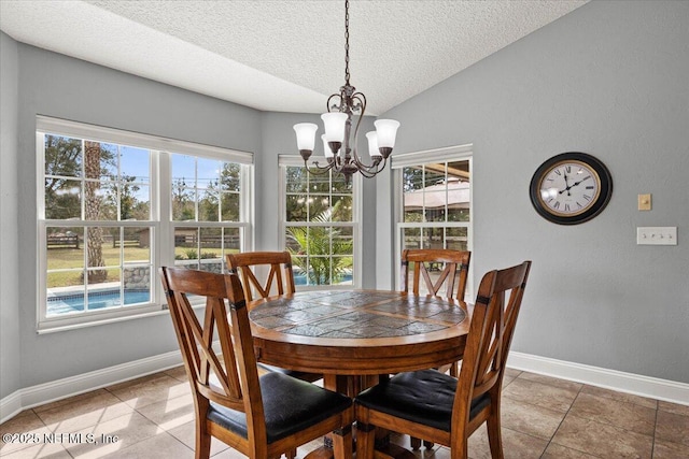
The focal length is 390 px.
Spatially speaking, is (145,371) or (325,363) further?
(145,371)

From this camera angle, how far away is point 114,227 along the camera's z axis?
3088 mm

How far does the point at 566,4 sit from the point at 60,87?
379cm

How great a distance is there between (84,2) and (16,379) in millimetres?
2381

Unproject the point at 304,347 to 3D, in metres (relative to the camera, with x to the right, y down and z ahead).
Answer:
(-0.15, 0.44, 1.42)

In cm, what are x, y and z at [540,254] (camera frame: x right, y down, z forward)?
(164, 21, 324)

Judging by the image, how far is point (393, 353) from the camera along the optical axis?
141 centimetres

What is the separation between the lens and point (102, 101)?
2939 mm

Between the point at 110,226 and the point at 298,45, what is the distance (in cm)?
203

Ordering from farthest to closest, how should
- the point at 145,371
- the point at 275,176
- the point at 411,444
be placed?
the point at 275,176, the point at 145,371, the point at 411,444

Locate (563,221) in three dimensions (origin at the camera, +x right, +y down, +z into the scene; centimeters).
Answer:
(176, -6, 311)

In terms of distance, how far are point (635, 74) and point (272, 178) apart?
3215 mm

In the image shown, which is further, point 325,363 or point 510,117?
point 510,117

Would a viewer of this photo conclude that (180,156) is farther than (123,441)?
Yes

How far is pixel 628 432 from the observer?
7.43 ft

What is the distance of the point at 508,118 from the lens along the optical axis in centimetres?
339

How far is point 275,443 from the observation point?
53.7 inches

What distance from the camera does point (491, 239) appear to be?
349cm

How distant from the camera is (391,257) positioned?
417cm

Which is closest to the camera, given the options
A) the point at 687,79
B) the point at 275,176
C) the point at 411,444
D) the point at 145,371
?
the point at 411,444

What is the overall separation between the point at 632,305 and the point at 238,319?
2947 millimetres

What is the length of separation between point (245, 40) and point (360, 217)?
2133mm

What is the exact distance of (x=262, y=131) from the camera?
4133mm
